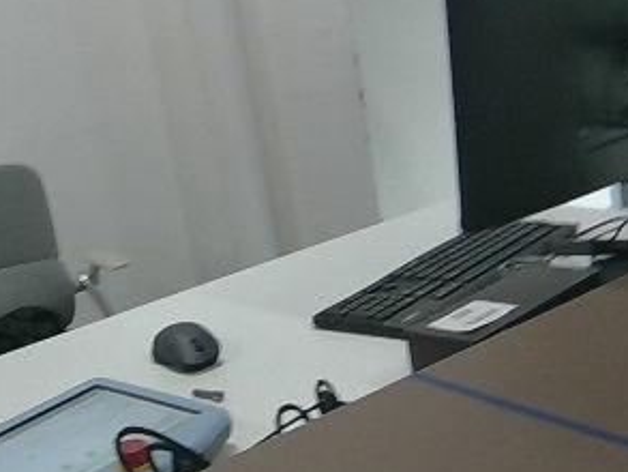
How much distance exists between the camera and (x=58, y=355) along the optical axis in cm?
121.6

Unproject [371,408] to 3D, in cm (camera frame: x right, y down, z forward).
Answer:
(4.1, 12.6, 73.0)

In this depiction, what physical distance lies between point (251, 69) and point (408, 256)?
1.137 meters

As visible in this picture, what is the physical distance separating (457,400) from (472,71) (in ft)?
1.226

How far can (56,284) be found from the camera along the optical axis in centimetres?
227.6

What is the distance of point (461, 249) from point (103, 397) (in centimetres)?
58.2

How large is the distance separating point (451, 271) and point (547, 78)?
32.4 cm

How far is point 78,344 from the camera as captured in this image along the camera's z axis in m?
1.253

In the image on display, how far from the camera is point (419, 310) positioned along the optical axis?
3.776 feet

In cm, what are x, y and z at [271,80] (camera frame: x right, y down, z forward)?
(-10.6, -37.8, 243.8)

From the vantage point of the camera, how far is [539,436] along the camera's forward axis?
2.164 feet

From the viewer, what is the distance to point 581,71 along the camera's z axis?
1.050 meters

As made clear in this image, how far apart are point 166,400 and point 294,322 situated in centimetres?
28.9

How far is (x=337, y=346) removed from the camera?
1.139 meters

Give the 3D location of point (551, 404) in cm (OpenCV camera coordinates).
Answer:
(16.1, 11.6, 70.3)

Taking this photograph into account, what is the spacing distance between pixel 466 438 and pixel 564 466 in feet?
0.229

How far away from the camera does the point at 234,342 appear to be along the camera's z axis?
120.0 cm

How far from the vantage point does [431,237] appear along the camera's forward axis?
152.3 cm
